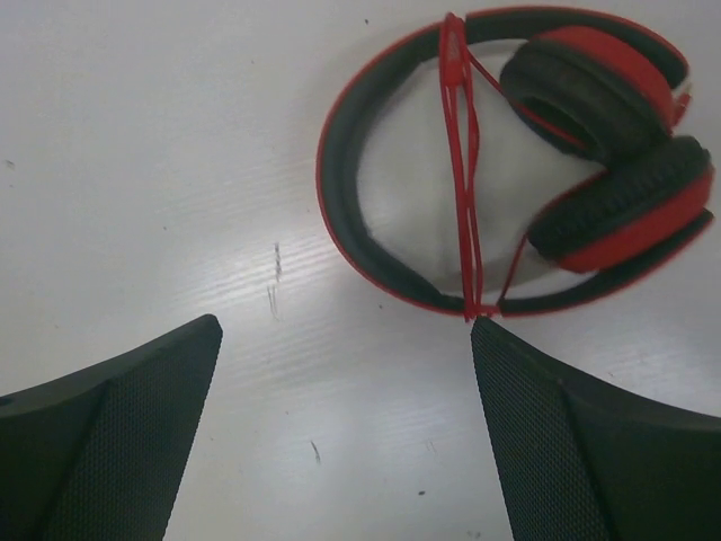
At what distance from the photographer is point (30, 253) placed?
305 mm

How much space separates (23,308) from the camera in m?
0.308

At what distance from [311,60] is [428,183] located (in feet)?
0.356

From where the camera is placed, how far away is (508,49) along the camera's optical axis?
0.889 ft

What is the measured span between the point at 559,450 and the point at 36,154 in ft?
1.168

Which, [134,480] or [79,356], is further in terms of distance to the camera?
[79,356]

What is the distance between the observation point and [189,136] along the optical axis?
0.953ft

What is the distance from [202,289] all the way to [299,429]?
115 mm

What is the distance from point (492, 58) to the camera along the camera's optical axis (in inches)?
10.72

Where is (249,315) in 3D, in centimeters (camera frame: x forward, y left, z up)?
(29.6, 7.4, -2.7)

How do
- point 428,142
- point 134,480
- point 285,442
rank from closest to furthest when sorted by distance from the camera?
point 134,480 < point 428,142 < point 285,442

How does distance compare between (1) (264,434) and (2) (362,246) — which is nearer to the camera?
(2) (362,246)

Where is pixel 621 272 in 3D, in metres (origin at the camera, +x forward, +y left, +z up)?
(0.232, -0.138, 0.001)

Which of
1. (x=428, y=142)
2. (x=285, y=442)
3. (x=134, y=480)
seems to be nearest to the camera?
(x=134, y=480)

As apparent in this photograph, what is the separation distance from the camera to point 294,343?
29.4 centimetres

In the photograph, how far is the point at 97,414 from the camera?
0.260 ft

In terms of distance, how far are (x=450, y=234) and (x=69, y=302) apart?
264 mm

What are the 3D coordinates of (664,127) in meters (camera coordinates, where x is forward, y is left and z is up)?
(0.199, -0.138, 0.067)

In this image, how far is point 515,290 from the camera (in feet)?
0.921

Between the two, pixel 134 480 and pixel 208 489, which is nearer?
pixel 134 480

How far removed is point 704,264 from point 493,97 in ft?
0.546

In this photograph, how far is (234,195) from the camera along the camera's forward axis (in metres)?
0.291

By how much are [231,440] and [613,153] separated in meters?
0.286
